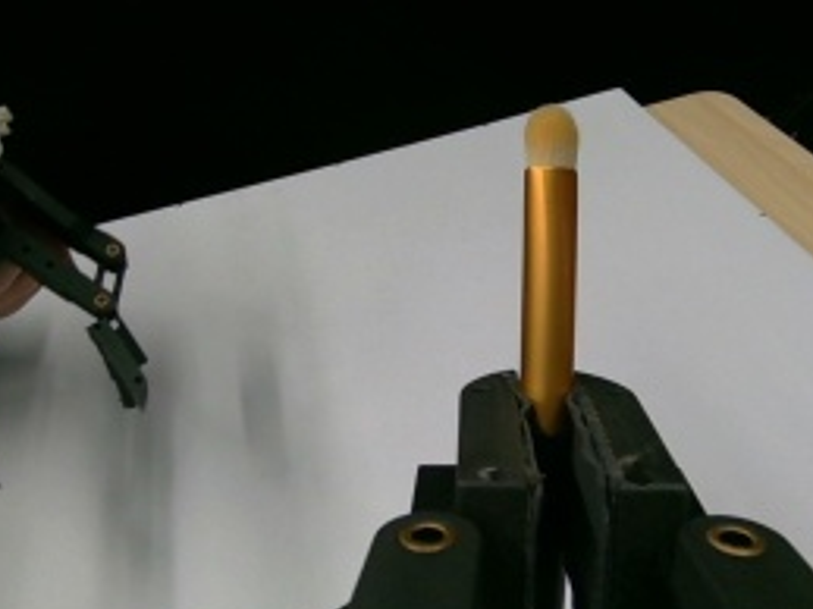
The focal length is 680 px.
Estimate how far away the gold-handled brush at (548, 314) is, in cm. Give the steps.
Real span ≈ 4.5 cm
Opposite edges: (546, 434), (552, 105)
Apparent span = √((552 − 546)² + (434 − 105)²) = 329 px
Distance from the camera = focal length × real span ÷ apparent span = 680 × 4.5 ÷ 329 = 9.3 cm
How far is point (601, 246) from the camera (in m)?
0.442
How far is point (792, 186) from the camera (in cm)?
50.3
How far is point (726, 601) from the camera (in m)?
0.060
